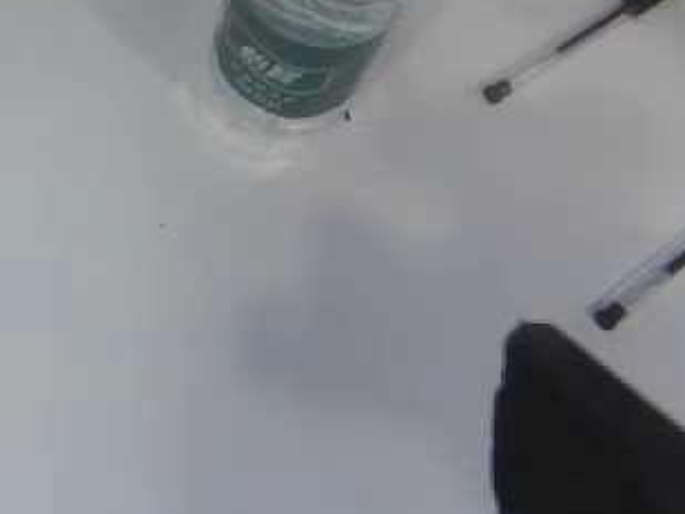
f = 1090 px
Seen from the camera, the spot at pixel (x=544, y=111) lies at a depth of 0.46 metres.
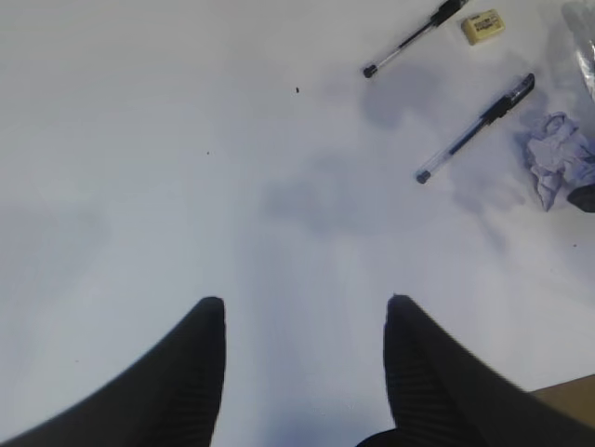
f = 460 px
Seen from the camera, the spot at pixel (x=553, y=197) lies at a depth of 0.39 metres.
